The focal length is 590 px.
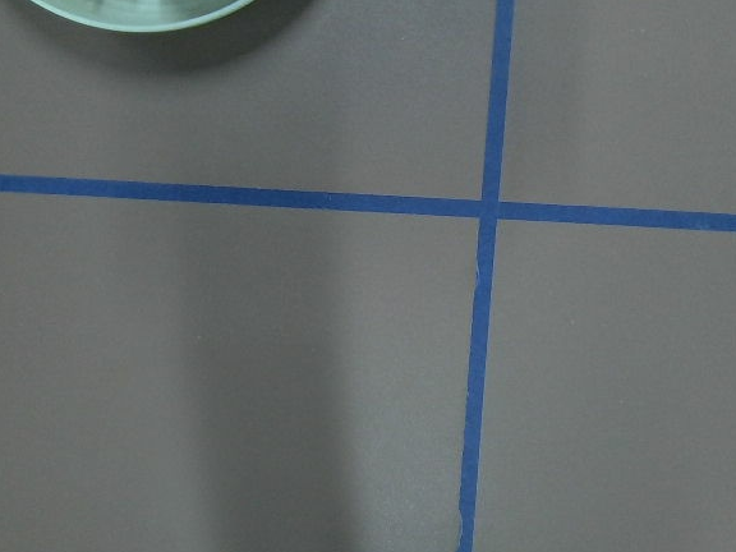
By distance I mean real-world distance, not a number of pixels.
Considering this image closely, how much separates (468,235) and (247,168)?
0.136 metres

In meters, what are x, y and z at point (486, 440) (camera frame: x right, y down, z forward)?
(0.072, 0.100, 0.356)

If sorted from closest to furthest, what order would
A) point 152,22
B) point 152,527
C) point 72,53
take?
point 152,22, point 72,53, point 152,527

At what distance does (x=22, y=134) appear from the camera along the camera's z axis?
35.4cm

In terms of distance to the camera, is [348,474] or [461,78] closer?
[461,78]

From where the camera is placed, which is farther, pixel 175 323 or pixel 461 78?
pixel 175 323

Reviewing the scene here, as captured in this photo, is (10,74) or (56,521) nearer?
(10,74)

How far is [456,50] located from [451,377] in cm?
19.1

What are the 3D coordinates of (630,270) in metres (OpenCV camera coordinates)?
(0.154, -0.003, 0.342)

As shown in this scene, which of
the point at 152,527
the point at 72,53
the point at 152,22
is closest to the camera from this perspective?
the point at 152,22

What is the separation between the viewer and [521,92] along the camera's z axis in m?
0.337

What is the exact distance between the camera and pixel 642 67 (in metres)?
0.332

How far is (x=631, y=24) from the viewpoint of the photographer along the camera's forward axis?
33.0 centimetres

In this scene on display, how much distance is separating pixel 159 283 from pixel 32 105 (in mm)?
127

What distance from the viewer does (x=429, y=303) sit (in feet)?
1.151

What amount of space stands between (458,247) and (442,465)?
13.4 cm

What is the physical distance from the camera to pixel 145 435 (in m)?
0.367

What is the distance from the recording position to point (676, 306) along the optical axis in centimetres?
34.3

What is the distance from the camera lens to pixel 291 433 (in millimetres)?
362

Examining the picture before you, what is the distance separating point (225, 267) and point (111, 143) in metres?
0.098

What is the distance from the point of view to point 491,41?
1.100 ft

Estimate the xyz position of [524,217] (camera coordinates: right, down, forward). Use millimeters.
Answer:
(92, -34, 343)

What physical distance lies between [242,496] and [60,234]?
0.636 feet
